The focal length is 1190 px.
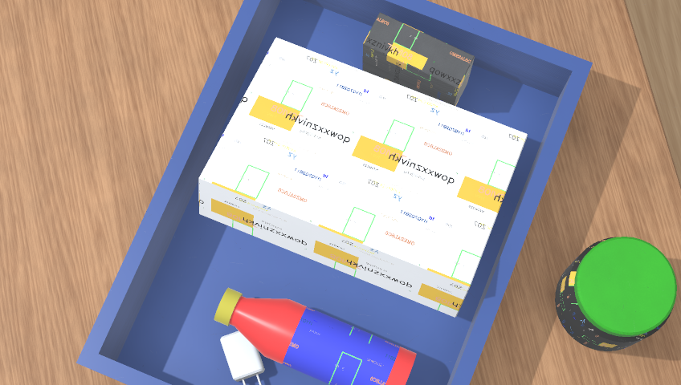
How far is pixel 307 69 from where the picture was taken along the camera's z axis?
1.031 meters

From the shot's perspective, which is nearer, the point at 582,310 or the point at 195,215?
the point at 582,310

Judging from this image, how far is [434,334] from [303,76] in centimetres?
25.2

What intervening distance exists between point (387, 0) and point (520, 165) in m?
0.191

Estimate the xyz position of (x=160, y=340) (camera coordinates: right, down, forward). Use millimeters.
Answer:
(-157, 129, 1041)

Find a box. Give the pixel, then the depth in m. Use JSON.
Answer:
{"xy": [416, 60], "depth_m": 1.023}

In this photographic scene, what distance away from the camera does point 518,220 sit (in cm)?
98.8

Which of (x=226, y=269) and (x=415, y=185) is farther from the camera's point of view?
(x=226, y=269)

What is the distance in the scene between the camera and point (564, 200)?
1.069m

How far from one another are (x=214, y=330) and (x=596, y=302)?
1.079 feet

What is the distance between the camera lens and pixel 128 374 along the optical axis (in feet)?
3.157

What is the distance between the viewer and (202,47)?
1.108 m

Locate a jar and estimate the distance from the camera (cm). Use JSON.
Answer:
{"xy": [616, 293], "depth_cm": 95.3}

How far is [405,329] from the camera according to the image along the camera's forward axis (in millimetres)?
1040

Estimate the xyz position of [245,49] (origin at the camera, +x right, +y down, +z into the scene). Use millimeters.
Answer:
(-84, -127, 1054)

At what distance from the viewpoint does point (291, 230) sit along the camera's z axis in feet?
3.212

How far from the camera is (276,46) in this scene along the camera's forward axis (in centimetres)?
104.0

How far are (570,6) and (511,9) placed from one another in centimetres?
5.5
